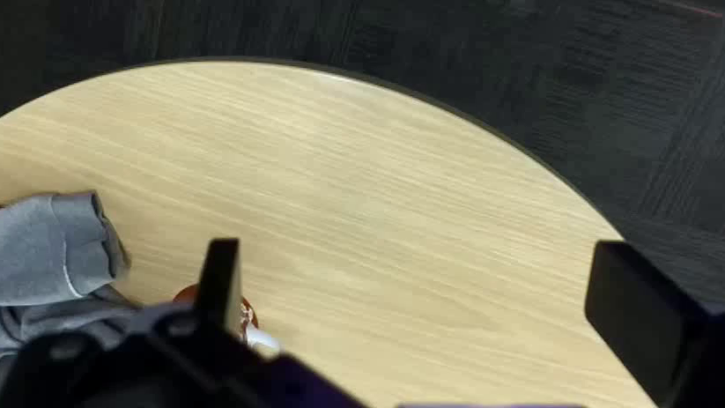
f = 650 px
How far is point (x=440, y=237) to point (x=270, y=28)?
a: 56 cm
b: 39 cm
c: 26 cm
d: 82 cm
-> d: 82 cm
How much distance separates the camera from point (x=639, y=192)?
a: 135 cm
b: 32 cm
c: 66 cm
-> a: 135 cm
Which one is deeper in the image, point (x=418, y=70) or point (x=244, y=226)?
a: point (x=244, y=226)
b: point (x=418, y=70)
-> b: point (x=418, y=70)
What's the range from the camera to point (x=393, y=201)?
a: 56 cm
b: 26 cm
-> a: 56 cm
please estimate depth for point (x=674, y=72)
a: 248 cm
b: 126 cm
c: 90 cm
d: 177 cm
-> b: 126 cm
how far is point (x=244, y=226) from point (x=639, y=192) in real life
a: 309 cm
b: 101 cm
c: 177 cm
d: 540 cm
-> b: 101 cm
